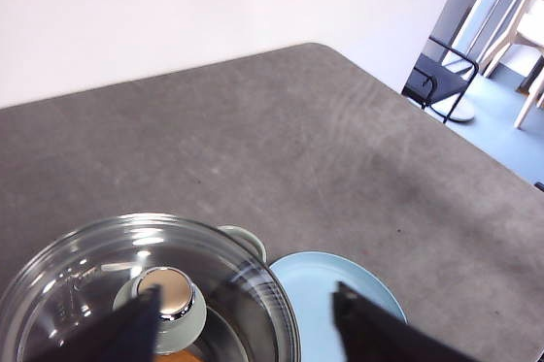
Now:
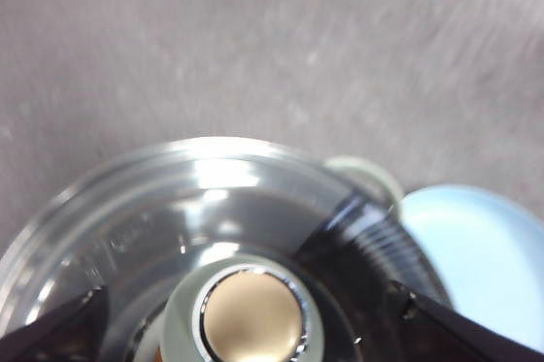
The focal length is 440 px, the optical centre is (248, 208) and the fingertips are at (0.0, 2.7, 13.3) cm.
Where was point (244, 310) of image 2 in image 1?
[160, 286]
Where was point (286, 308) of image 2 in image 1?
[183, 285]
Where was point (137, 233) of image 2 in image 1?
[91, 277]
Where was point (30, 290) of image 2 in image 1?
[26, 307]
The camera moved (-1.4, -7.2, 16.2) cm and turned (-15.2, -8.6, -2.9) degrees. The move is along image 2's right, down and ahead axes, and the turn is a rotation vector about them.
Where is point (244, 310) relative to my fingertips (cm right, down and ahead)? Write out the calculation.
Same point in image 1: (160, 286)
Lens distortion: small
Corrected for the turn = (160, 286) rotated by (15.2, 8.6, 2.9) degrees = (227, 165)
Parallax in y = 165 - 310 = -145 px
Pixels from centre = 165 - 208 = -43 px
Depth = (focal length × move down - pixels from centre × move ahead) / parallax = (440 × (-7.2) - (-43) × 16.2) / (-145) = (-3168 - (-696.6)) / (-145) = -2471.4 / (-145) = 17.0 cm
Right of the camera = (x - centre x) × depth / focal length = (244 - 248) × 17.0 / 440 = -0.2 cm
Down from the camera = (y - centre y) × depth / focal length = (310 - 208) × 17.0 / 440 = 3.9 cm
Offset = (right, down, depth) - fingertips = (-0.2, 3.9, 17.0) - (0.0, 2.7, 13.3) = (-0.2, 1.2, 3.7) cm
Is that point where the fingertips would close? no
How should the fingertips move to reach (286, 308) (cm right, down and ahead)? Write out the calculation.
Same point in image 1: (183, 285)
Lens distortion: small
Corrected for the turn = (183, 285) rotated by (15.2, 8.6, 2.9) degrees = (249, 165)
Parallax in y = 165 - 308 = -143 px
Pixels from centre = 165 - 208 = -43 px
Depth = (focal length × move down - pixels from centre × move ahead) / parallax = (440 × (-7.2) - (-43) × 16.2) / (-143) = (-3168 - (-696.6)) / (-143) = -2471.4 / (-143) = 17.3 cm
Right of the camera = (x - centre x) × depth / focal length = (286 - 248) × 17.3 / 440 = 1.5 cm
Down from the camera = (y - centre y) × depth / focal length = (308 - 208) × 17.3 / 440 = 3.9 cm
Offset = (right, down, depth) - fingertips = (1.5, 3.9, 17.3) - (0.0, 2.7, 13.3) = (1.5, 1.2, 4.0) cm
Is that point where the fingertips would close? no
